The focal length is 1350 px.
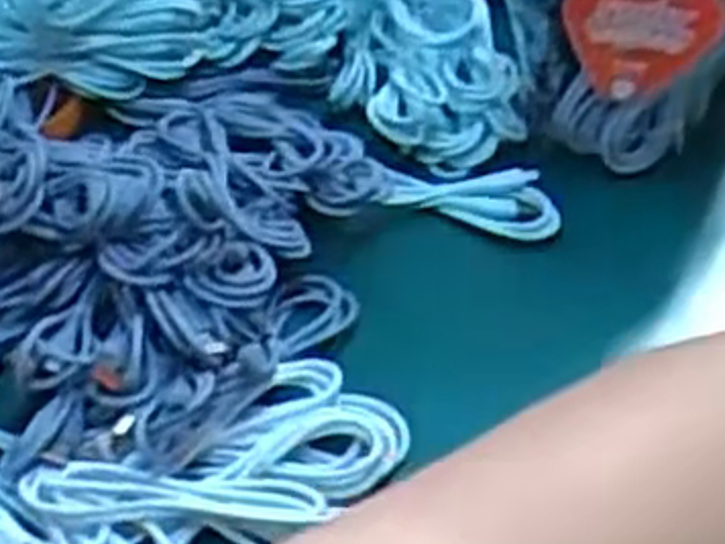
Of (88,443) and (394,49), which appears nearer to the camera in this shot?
(88,443)

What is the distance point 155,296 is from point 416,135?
21.2 centimetres

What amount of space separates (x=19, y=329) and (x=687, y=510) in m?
0.312

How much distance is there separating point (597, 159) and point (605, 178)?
0.010 meters

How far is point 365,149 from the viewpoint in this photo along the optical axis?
67.3cm

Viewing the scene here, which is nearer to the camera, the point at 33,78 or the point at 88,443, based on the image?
the point at 88,443

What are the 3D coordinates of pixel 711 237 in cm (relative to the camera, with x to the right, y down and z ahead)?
(17.5, -1.8, 71.0)

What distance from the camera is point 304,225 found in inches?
24.41

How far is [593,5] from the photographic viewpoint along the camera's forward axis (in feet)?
2.097

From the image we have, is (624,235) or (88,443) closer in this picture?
(88,443)

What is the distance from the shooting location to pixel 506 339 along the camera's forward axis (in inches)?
27.54

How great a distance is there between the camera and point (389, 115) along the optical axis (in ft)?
2.283

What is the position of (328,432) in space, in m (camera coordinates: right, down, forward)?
(-0.014, 0.062, 0.532)

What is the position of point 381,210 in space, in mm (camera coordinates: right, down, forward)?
(9, -30, 657)

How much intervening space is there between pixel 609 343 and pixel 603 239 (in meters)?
0.057

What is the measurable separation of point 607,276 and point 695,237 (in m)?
0.056

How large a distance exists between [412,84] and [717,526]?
39.9 centimetres

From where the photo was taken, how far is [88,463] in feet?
1.648

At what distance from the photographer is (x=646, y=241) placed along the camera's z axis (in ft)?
2.279

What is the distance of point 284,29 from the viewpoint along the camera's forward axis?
756 mm

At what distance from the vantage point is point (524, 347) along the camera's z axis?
703mm
